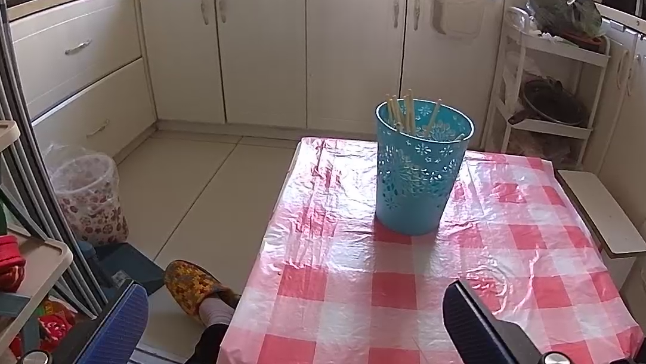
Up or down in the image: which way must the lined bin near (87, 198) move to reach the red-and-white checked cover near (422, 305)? down
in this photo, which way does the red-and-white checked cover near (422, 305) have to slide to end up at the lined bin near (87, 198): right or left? left
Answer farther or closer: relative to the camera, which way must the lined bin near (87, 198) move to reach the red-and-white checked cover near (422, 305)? closer
